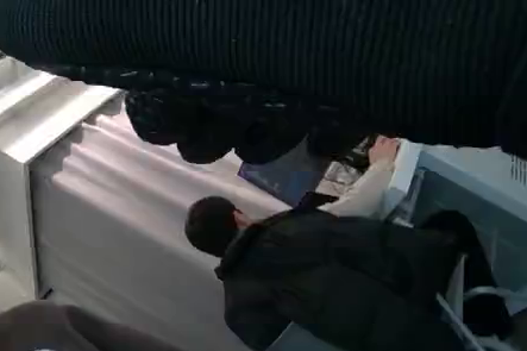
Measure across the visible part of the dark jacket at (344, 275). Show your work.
Real size ≈ 31.3 cm
Endpoints: (338, 347), (350, 218)
Size in pixels = √((350 − 338)² + (347 − 218)²) = 130 px
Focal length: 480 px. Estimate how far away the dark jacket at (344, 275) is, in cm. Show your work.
Distance = focal length × real size / size in pixels = 480 × 31.3 / 130 = 115.6 cm
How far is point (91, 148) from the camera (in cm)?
313.9
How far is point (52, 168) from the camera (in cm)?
300.3
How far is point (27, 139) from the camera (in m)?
3.04
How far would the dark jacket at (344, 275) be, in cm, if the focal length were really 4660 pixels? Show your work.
Distance = focal length × real size / size in pixels = 4660 × 31.3 / 130 = 1122.0 cm
